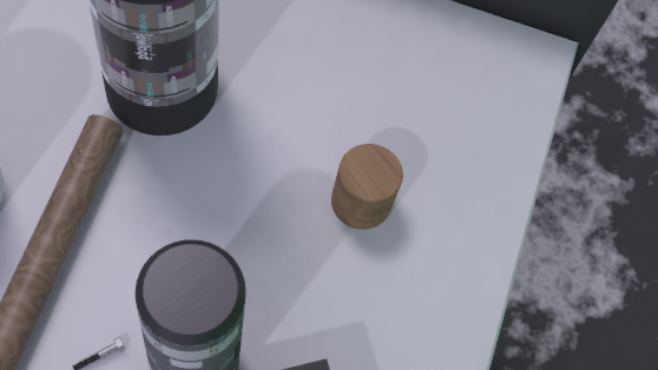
The camera depth at the cylinder near 366,186 is 60.6 cm.
From the viewpoint of this photo, the can near 191,317 is 46.9 cm away.
The spot at 179,285 appears at a camera distance of 47.5 cm.
The camera depth at the spot at 580,309 is 133.7 cm.
